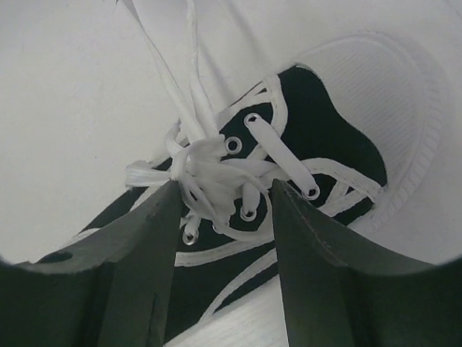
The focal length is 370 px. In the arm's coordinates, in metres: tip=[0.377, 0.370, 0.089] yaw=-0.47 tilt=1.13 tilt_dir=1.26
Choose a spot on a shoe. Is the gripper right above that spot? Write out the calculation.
Shoe: at (343, 125)
Going straight down, the gripper lands at: (232, 192)
Gap right in the picture: about 0.047 m
Gap up in the picture: about 0.032 m
Picture right, in the arm's axes = (cos(yaw), sin(yaw)) = (cos(-0.47), sin(-0.47)) = (0.892, -0.453)
Picture up, in the arm's axes = (-sin(yaw), cos(yaw)) = (0.453, 0.892)
Move = gap right * picture right + gap up * picture up = 0.047 * (0.892, -0.453) + 0.032 * (0.453, 0.892) = (0.056, 0.007) m
Goal = tip + move = (0.377, 0.370) + (0.056, 0.007) = (0.433, 0.377) m
Distance to move = sqrt(0.056^2 + 0.007^2) = 0.056 m
Lined up (within 0.02 m)? 0.056 >= 0.02, so no
